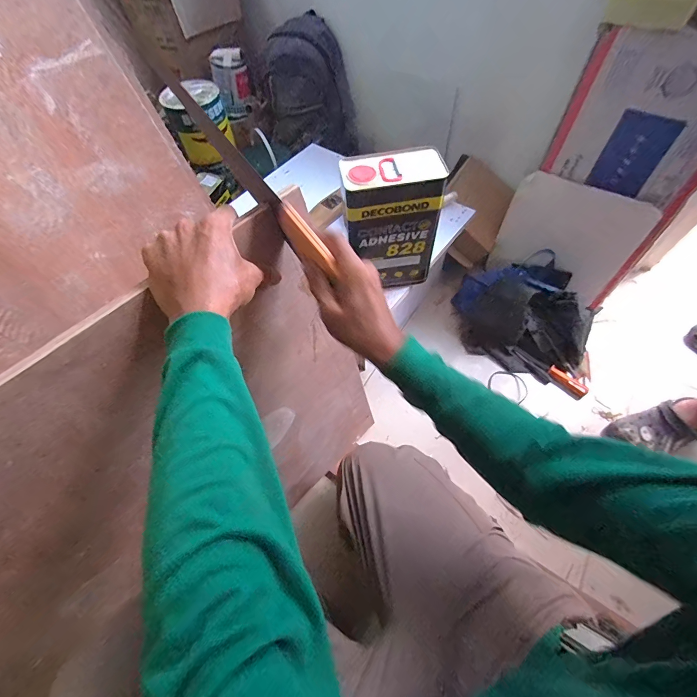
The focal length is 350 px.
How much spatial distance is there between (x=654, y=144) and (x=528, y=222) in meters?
0.283

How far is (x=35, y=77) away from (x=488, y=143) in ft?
6.384

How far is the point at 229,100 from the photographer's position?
1128mm

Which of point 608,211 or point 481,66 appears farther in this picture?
point 481,66

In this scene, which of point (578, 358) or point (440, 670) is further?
point (578, 358)

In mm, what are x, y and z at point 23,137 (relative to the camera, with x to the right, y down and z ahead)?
(-448, -290, 486)

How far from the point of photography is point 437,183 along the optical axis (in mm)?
559

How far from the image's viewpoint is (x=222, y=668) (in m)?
0.190

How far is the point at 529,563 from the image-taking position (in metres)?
0.492

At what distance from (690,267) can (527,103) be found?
100.5 centimetres

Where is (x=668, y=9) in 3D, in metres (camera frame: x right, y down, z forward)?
(0.562, -0.595, 0.619)

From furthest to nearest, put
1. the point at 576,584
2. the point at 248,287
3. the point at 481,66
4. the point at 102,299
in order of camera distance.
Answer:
the point at 481,66 > the point at 576,584 > the point at 102,299 > the point at 248,287

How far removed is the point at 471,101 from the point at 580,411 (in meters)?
1.620

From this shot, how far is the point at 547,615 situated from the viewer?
1.405 feet

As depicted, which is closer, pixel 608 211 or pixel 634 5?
pixel 634 5

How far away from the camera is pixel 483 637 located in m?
0.413

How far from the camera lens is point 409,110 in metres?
1.928

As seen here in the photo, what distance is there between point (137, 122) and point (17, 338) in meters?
0.391

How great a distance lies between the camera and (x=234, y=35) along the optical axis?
1174mm

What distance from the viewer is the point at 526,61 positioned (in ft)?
4.655

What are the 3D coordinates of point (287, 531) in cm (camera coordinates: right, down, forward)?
(-4.9, 14.7, 28.4)

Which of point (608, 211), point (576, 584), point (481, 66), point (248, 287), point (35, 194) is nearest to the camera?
point (248, 287)

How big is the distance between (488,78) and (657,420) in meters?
1.602
